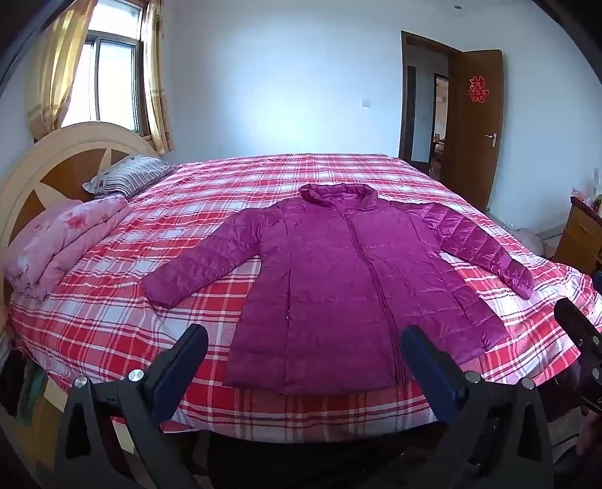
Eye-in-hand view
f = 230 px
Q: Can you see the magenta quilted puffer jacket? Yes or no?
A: Yes
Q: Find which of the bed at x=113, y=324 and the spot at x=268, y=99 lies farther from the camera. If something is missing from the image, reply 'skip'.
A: spot at x=268, y=99
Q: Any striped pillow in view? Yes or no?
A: Yes
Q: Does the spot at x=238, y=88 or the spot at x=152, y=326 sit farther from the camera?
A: spot at x=238, y=88
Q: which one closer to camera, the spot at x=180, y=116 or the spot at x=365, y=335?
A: spot at x=365, y=335
